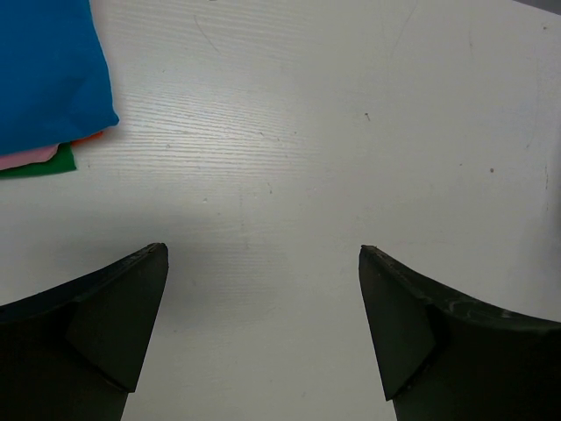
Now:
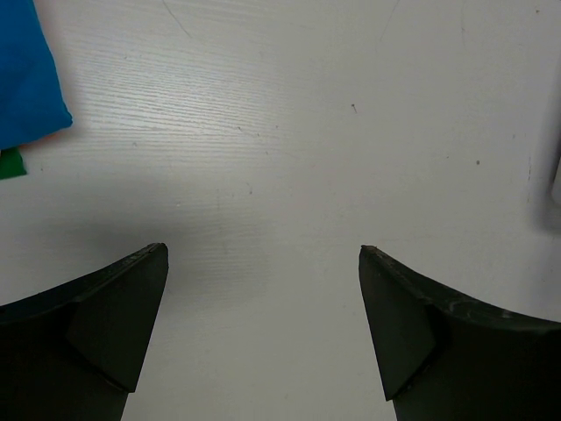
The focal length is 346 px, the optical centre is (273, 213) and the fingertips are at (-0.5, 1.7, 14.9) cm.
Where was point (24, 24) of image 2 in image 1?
[87, 38]
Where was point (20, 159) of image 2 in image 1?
[72, 156]
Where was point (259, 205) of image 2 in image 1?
[279, 205]
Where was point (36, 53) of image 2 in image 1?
[94, 62]
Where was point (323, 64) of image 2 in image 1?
[337, 76]
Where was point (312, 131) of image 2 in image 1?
[328, 137]
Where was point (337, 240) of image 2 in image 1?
[353, 242]
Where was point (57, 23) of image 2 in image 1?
[109, 41]
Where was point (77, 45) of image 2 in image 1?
[123, 60]
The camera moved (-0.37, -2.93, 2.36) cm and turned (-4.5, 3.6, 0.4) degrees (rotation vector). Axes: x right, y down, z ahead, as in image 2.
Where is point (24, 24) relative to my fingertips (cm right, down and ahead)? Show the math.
Match in image 1: (87, 38)
Lens distortion: small
Without the rotation = (87, 38) rotated by (4.5, -3.6, -0.4) degrees = (47, -4)
Disparity in y = -4 - 24 = -28 px
Pixels from centre = -4 - 213 = -217 px
Depth = (focal length * move down - pixels from centre * move ahead) / disparity = (346 * (-2.93) - (-217) * 2.36) / (-28) = (-1013.78 - (-512.12)) / (-28) = -501.66 / (-28) = 17.9 cm
Right of the camera: about -13.1 cm
Down from the camera: about -10.0 cm
From the fingertips = (right, down, depth) - fingertips = (-13.1, -10.0, 17.9) - (-0.5, 1.7, 14.9) = (-12.6, -11.7, 3.0) cm
Between the fingers? no
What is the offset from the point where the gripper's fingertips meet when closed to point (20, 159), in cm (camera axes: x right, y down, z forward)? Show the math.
Match in image 1: (72, 156)
Lens distortion: small
Without the rotation = (72, 156) rotated by (4.5, -3.6, -0.4) degrees = (38, 126)
Disparity in y = 126 - 159 = -33 px
Pixels from centre = 126 - 213 = -87 px
Depth = (focal length * move down - pixels from centre * move ahead) / disparity = (346 * (-2.93) - (-87) * 2.36) / (-33) = (-1013.78 - (-205.32)) / (-33) = -808.46 / (-33) = 24.5 cm
Right of the camera: about -18.3 cm
Down from the camera: about -3.9 cm
From the fingertips = (right, down, depth) - fingertips = (-18.3, -3.9, 24.5) - (-0.5, 1.7, 14.9) = (-17.8, -5.6, 9.6) cm
Between the fingers? no
